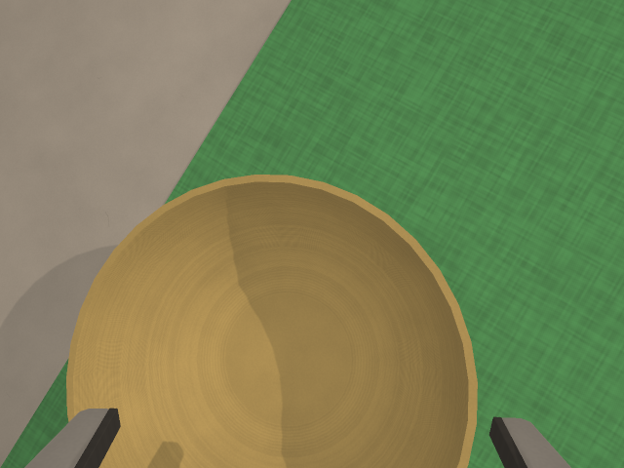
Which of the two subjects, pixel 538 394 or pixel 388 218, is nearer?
pixel 388 218

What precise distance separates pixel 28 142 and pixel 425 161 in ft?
0.757

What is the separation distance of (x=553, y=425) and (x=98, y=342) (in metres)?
0.206

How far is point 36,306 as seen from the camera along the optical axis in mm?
248

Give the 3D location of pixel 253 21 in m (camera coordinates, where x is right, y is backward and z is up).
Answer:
(-0.033, -0.248, 0.120)

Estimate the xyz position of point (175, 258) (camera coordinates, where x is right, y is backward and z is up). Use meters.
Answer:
(-0.064, -0.205, -0.012)

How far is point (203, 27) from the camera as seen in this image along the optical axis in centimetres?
25.3

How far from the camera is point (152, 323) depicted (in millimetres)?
209

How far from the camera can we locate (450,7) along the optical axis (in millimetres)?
230

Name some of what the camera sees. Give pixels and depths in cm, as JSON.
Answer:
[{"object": "bowl", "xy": [275, 336], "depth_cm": 21.9}]

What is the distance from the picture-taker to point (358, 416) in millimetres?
207

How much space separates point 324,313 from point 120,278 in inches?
3.75

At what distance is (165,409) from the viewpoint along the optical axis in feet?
0.682

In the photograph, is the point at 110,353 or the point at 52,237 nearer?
the point at 110,353

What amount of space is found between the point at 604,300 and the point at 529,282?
0.033m

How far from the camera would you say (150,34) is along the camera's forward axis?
0.258m

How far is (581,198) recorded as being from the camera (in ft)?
0.685

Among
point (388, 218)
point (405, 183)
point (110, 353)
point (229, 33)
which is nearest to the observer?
point (388, 218)
